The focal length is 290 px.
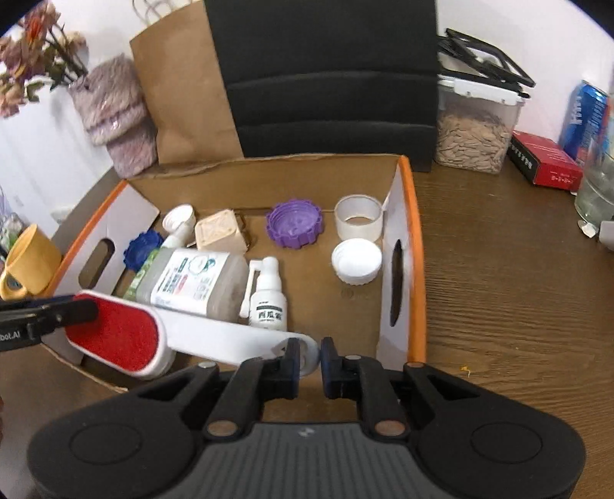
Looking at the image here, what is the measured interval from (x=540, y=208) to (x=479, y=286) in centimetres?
16.9

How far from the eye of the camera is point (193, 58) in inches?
11.42

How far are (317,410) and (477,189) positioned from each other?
29.6 centimetres

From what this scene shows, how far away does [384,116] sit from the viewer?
0.913 ft

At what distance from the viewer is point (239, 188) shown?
0.293 metres

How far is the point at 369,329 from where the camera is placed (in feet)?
0.694

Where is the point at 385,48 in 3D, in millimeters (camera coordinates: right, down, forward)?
(78, -232, 212)

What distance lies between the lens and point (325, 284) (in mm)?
242

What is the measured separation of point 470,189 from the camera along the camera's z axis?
0.287 metres

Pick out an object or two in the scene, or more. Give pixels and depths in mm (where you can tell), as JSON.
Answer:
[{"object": "purple cap", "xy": [294, 223], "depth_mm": 263}, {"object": "red box", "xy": [545, 161]}, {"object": "brown wooden table", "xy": [499, 269], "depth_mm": 220}, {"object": "clear tub", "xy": [476, 127]}, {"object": "white handle", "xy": [215, 334], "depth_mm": 164}, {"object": "white cap", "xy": [357, 261], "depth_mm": 233}]

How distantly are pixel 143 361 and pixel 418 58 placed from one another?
14.25 inches

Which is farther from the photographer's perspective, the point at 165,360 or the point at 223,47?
the point at 223,47

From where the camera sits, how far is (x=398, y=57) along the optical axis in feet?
0.708

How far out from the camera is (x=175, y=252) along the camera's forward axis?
23.4cm

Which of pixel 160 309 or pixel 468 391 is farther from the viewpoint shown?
pixel 160 309

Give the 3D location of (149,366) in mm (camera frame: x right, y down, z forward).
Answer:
(-108, 61, 166)

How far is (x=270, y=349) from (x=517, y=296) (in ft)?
0.693

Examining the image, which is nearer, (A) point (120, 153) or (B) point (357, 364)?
(B) point (357, 364)
